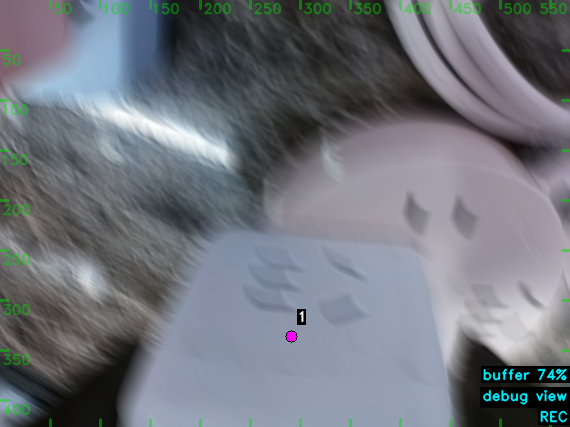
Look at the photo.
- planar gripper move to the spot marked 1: left by 2 millimeters, up by 30 millimeters
